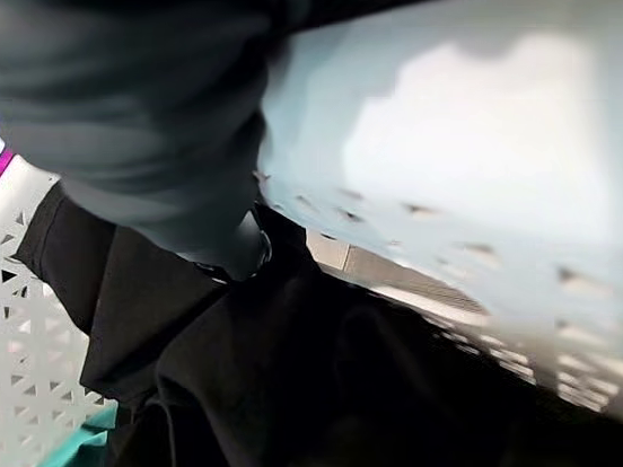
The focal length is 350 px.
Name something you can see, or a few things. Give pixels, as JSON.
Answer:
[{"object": "black garment", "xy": [297, 406]}]

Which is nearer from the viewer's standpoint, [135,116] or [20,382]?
[135,116]

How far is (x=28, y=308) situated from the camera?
16.2cm

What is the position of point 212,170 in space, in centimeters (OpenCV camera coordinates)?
(-1.8, -1.2, 6.6)

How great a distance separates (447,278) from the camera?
71 millimetres

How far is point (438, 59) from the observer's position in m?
0.047

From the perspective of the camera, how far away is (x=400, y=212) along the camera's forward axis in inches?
2.40

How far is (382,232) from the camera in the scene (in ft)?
0.231

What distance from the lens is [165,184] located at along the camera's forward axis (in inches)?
2.43

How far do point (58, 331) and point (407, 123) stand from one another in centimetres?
19.7

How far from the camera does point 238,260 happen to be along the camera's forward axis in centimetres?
9.4

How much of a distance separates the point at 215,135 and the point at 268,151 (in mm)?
14

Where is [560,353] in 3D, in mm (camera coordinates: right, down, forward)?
(50, 24, 73)

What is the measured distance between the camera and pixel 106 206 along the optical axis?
0.064 m

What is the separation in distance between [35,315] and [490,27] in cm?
20.4

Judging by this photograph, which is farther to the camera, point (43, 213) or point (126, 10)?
point (43, 213)

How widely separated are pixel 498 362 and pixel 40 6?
4.47 inches

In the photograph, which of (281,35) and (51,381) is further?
(51,381)
